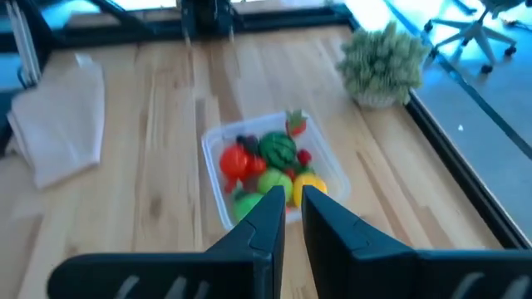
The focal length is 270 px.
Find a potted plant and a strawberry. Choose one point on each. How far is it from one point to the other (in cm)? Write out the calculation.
Potted plant: at (379, 66), depth: about 46.6 cm
Strawberry: at (296, 120), depth: about 42.9 cm
Offset across the image: about 17.9 cm
Depth offset = 46.6 - 42.9 = 3.7 cm
Total distance = sqrt(offset across the image^2 + depth offset^2) = sqrt(17.9^2 + 3.7^2) = 18.3 cm
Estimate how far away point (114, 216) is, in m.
0.408
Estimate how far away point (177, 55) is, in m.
0.684
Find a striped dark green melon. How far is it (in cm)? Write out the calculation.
Pixel: (278, 149)
Opposite edges: (266, 134), (289, 165)
Size in the image = sqrt((289 - 266)^2 + (165 - 134)^2) = 39 px
Real size: about 6.1 cm
Distance from the camera = focal length * real size / size in the image = 270 * 6.1 / 39 = 42.2 cm
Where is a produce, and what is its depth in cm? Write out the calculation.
Pixel: (272, 178)
Opposite edges: (260, 178), (292, 189)
Size in the image = sqrt((292 - 260)^2 + (189 - 178)^2) = 34 px
Real size: about 5.0 cm
Distance from the camera = focal length * real size / size in the image = 270 * 5.0 / 34 = 39.7 cm
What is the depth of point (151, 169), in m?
0.465
